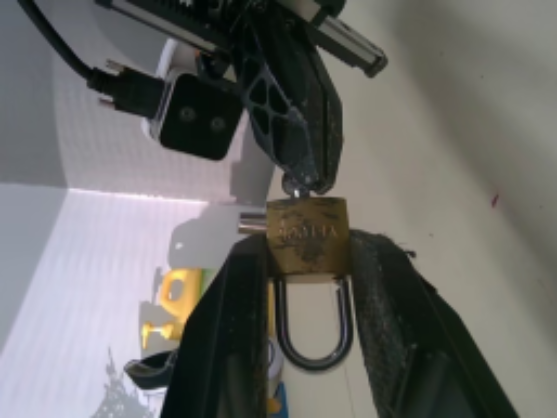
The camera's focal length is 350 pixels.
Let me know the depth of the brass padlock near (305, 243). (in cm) 9.2 centimetres.
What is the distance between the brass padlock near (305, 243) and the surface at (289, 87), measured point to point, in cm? 4.5 centimetres.
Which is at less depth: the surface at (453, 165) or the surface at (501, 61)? The surface at (501, 61).
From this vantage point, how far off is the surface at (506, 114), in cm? 15.2 centimetres.
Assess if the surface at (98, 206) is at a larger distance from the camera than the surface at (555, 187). Yep.
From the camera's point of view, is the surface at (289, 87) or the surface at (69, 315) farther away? The surface at (69, 315).
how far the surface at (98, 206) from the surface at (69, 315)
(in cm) 24.5 centimetres.
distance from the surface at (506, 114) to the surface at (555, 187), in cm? 4.2 centimetres.
